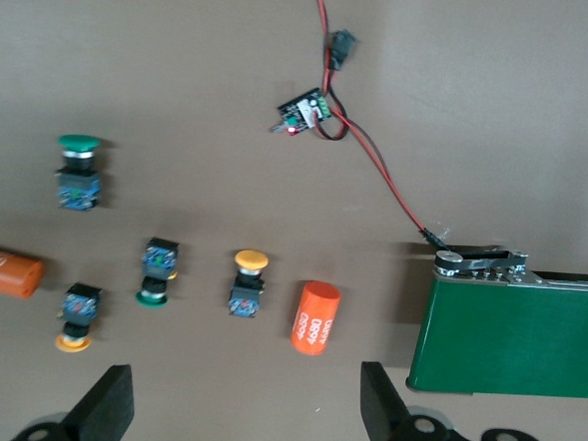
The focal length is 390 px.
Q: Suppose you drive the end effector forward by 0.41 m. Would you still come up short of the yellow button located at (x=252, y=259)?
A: Nope
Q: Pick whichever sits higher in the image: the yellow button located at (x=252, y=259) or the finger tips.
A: The yellow button located at (x=252, y=259)
